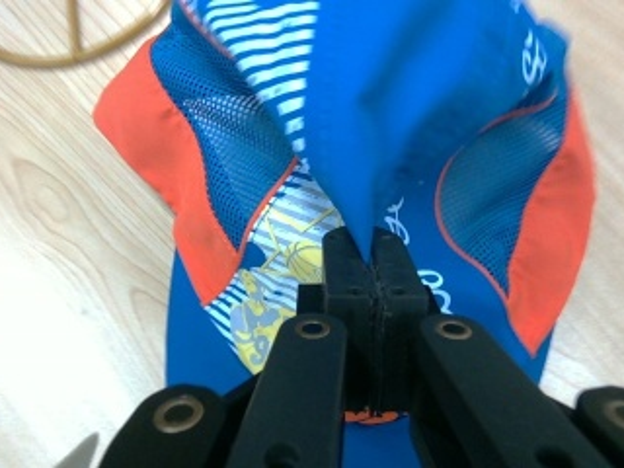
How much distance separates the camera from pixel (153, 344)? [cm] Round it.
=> approx. 21 cm
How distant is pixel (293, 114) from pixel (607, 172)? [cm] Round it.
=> approx. 17 cm
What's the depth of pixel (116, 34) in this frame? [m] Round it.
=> approx. 0.23 m
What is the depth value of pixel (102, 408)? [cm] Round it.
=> approx. 20 cm
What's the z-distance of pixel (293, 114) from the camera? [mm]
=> approx. 105 mm
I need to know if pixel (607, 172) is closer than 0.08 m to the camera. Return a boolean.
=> false
